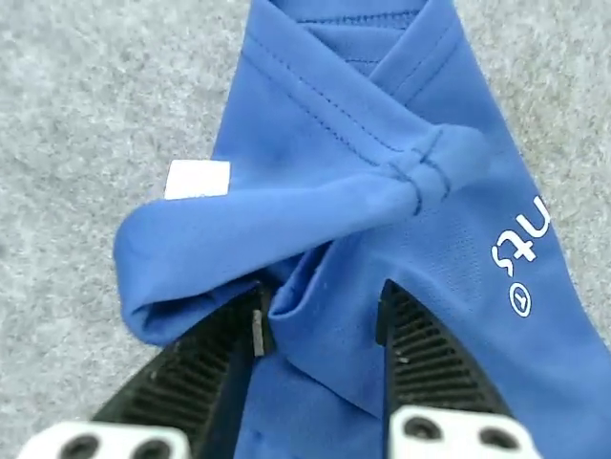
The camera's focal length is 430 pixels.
Query: Looking at this photo, what's the depth of the blue shirt near (383,143), in m? No need to be exact. Digits only.
Result: 0.14
Query: Give the depth of the point at (549,191) relative to the camera. Give it in m. No need to be exact. Digits only.
Result: 0.17
Query: What's the z-distance of the point at (100,130) from the camera, in m? No need to be exact. Digits only.
Result: 0.14
Query: Report the depth value at the point at (343,29). Give it in m. No need to be exact. Digits only.
Result: 0.15
Query: I'd like the distance from the camera to the point at (270,366). Give it in m. No need to be exact. Digits only.
Result: 0.14
Query: Give me the depth of the point at (64,160). Give it in m. No need to be exact. Digits only.
Result: 0.14
Query: How far is the point at (596,377) from me, looking through this camera, in m? No need to be exact. Digits only.
Result: 0.16
